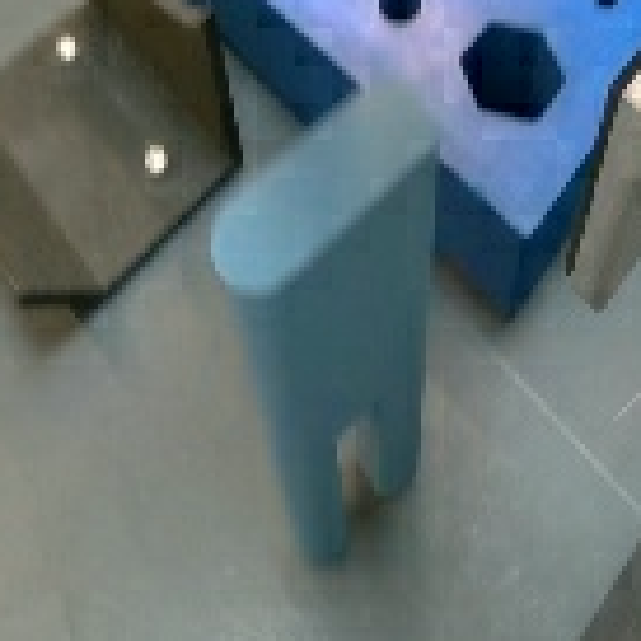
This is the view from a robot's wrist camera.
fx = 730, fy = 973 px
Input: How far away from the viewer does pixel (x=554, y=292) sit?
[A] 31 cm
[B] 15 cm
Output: A
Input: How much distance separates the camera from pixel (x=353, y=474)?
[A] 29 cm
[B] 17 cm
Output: A
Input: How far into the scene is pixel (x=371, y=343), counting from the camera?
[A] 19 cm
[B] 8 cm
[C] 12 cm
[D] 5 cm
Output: A
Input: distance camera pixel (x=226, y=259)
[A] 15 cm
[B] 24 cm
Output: A
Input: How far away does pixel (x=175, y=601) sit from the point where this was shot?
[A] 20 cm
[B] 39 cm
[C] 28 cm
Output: C
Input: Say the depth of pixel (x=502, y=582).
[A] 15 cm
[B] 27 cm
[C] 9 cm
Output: B
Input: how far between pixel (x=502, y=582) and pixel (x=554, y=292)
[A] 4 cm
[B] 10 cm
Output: B
